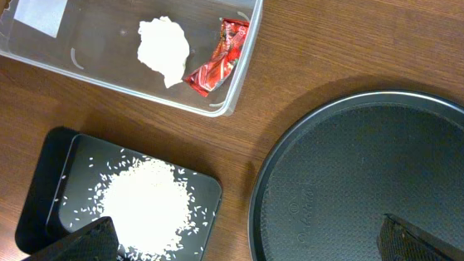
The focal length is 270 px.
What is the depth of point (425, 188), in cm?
35.8
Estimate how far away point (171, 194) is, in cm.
39.6
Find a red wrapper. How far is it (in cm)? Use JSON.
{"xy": [209, 76], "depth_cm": 37.5}
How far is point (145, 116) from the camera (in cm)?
41.5
